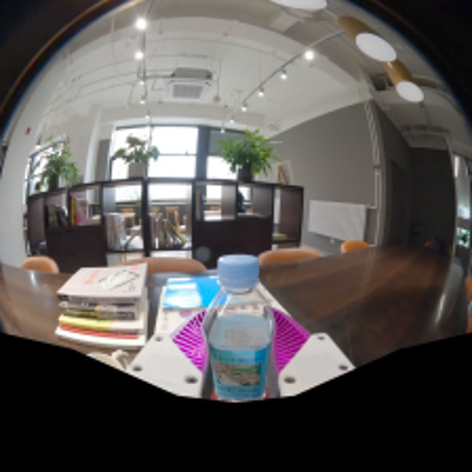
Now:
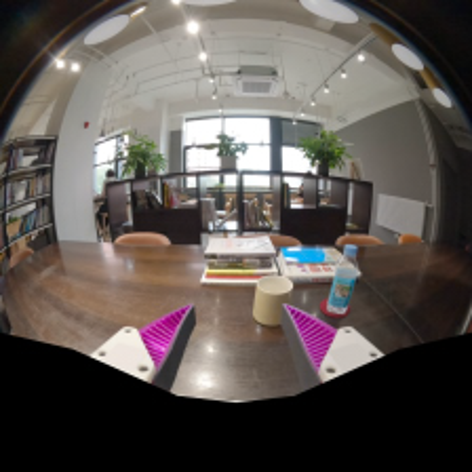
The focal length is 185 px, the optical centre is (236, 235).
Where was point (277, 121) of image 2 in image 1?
[205, 130]
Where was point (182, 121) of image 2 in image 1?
[112, 129]
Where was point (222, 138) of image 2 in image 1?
[132, 142]
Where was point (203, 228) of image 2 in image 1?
[108, 248]
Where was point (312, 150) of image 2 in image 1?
[233, 154]
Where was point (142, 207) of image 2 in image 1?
[52, 224]
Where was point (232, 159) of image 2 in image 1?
[143, 166]
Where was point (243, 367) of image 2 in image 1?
out of view
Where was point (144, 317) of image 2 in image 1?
out of view
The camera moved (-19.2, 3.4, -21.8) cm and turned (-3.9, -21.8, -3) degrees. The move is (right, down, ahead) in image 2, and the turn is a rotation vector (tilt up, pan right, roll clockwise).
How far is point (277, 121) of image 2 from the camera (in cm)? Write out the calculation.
In image 1: (205, 130)
Lens distortion: too large to triangulate
Estimated depth ~ 540.6 cm
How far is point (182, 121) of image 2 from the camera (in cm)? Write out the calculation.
In image 1: (112, 129)
Lens distortion: too large to triangulate
Estimated depth ~ 546.8 cm
